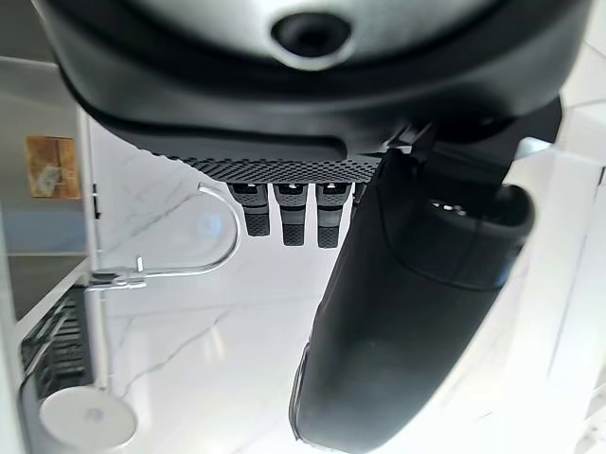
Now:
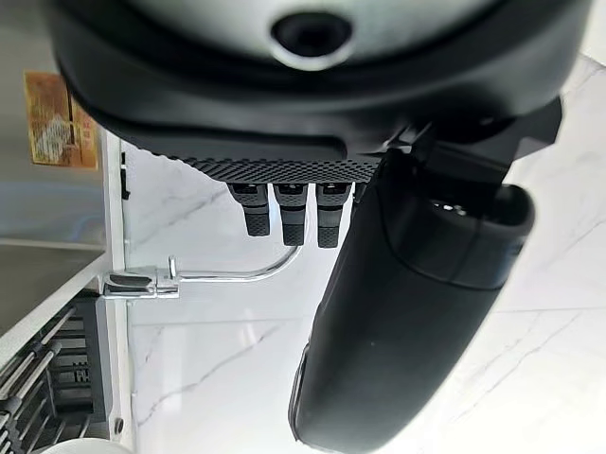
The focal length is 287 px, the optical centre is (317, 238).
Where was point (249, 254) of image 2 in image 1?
[201, 255]
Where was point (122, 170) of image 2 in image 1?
[94, 197]
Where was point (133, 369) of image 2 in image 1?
[109, 353]
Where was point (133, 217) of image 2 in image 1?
[104, 232]
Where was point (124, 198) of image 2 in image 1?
[96, 217]
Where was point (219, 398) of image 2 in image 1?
[184, 375]
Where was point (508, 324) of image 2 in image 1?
hidden
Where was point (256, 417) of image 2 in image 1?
[217, 390]
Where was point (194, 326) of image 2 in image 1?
[159, 316]
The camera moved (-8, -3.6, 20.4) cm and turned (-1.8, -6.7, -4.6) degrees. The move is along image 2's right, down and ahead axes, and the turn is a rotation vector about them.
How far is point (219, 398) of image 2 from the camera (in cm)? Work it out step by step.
Same point in image 1: (184, 375)
Lens distortion: small
With the camera's turn undone = (184, 375) rotated by (1.8, 6.7, 4.6) degrees = (215, 349)
Shift in y = 349 − 398 = -49 px
Pixels from centre = 349 − 238 = 111 px
Depth = (focal length × move down − pixels from centre × move ahead) / shift = (287 × (-3.6) − 111 × 20.4) / (-49) = (-1033.2 − 2264.4) / (-49) = -3297.6 / (-49) = 67.3 cm
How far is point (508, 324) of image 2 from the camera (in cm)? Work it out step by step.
Same point in image 1: hidden, so can't triangulate
Depth ≈ 77.7 cm
